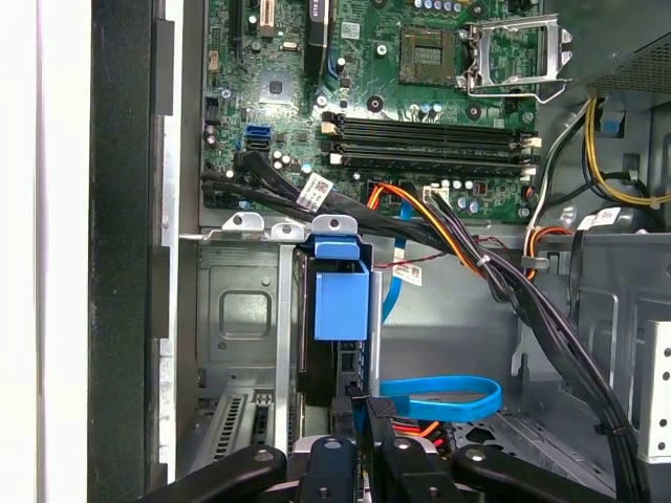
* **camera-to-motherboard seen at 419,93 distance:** 12.0 inches
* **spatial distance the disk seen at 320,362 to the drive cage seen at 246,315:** 6.2 inches
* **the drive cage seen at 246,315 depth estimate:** 12.2 inches
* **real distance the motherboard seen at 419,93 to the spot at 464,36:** 2.2 inches
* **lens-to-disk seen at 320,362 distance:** 6.5 inches
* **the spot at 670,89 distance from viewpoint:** 11.4 inches
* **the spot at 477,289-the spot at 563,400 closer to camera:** the spot at 563,400
